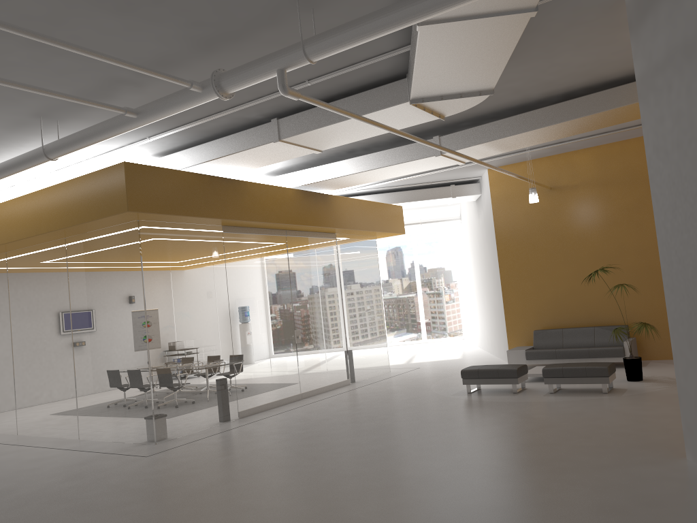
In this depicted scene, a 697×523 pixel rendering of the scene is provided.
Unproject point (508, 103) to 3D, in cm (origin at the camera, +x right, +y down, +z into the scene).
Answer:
(240, -238, 909)

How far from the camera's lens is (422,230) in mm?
22073

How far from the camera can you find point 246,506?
5.53m

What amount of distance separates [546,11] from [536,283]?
8140 mm

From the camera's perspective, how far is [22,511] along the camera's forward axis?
609cm

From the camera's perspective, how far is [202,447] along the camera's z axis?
325 inches

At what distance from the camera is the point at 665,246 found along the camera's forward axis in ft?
18.5

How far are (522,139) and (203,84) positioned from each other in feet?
17.8

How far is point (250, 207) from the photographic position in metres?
10.3

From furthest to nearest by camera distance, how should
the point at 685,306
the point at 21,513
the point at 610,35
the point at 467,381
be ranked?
1. the point at 467,381
2. the point at 610,35
3. the point at 21,513
4. the point at 685,306

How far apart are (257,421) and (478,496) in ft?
17.4

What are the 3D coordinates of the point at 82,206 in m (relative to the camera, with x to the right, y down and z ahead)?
(-3.87, -0.80, 8.78)

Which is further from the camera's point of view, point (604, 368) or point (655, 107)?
point (604, 368)

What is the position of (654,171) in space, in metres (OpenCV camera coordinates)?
(2.89, -0.84, 5.70)

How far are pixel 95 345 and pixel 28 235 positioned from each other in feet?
6.75

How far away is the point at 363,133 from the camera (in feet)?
27.9

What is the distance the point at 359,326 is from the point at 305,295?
6.57 feet

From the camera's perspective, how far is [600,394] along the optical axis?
913 cm

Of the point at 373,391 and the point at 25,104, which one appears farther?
the point at 373,391

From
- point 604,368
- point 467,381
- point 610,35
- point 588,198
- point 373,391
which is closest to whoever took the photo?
point 610,35

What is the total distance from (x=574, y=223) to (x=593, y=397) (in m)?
5.01

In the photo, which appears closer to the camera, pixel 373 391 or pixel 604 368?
pixel 604 368

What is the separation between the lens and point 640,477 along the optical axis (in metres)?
5.26
